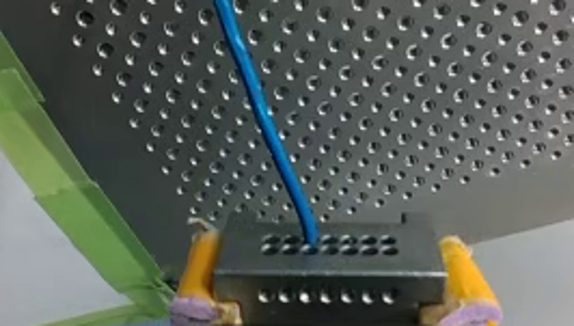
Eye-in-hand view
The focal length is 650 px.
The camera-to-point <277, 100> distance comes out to 39 cm.
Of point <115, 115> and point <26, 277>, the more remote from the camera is point <26, 277>.
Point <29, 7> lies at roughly 35 cm from the camera.
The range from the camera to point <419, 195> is 44 cm.
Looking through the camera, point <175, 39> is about 36 cm away.
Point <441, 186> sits 44 cm from the camera.
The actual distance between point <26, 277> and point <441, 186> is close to 31 cm.
